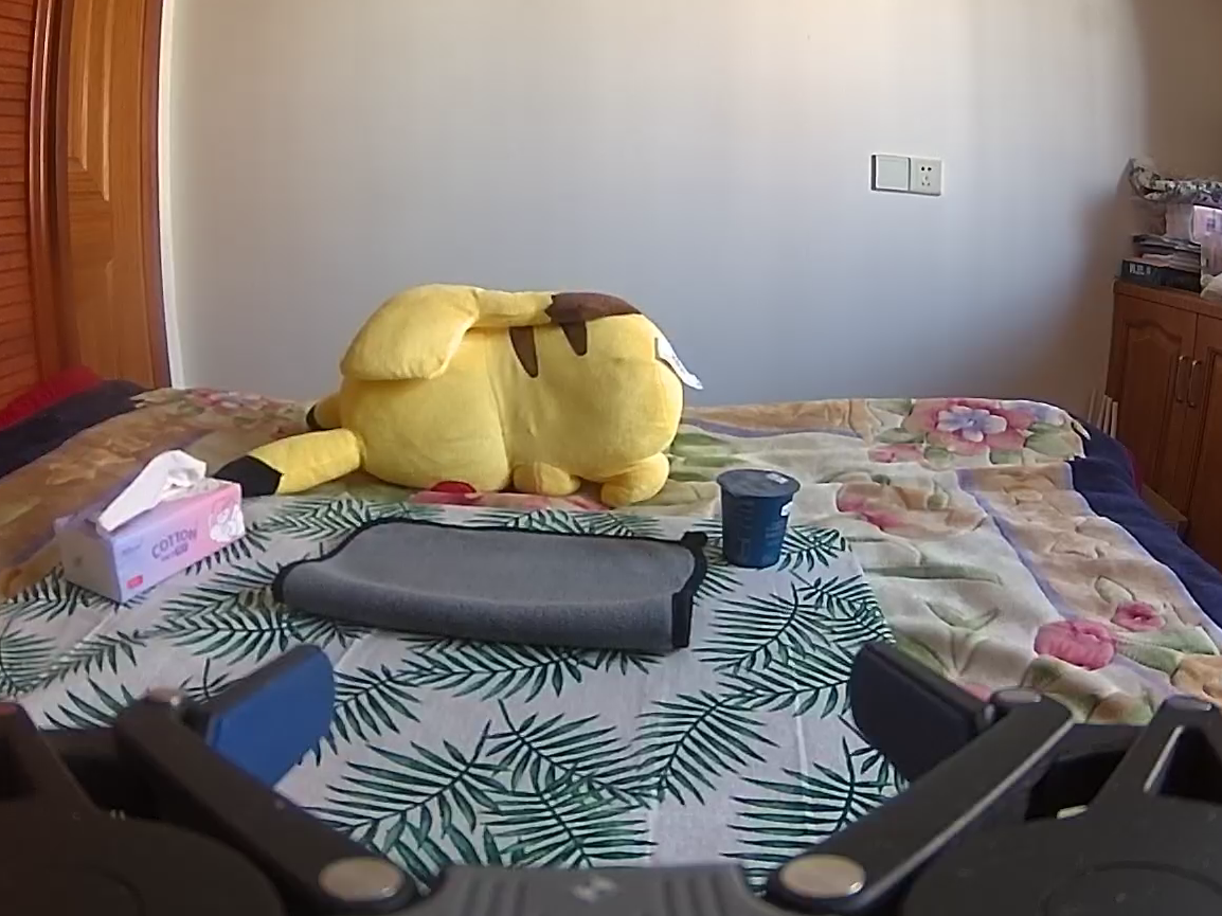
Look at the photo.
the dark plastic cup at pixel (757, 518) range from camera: 24 inches
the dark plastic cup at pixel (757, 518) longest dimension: 3 inches
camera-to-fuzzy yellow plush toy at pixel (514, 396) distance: 32 inches
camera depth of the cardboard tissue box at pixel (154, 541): 21 inches
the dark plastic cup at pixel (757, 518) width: 2 inches
